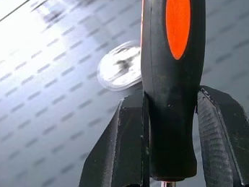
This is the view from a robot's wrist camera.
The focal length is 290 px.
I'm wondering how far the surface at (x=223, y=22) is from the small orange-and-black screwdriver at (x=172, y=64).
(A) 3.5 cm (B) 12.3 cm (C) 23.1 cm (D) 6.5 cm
(C) 23.1 cm
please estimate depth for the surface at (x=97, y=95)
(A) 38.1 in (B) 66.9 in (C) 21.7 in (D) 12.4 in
(D) 12.4 in
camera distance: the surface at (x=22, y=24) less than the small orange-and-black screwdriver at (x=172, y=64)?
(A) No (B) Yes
(A) No
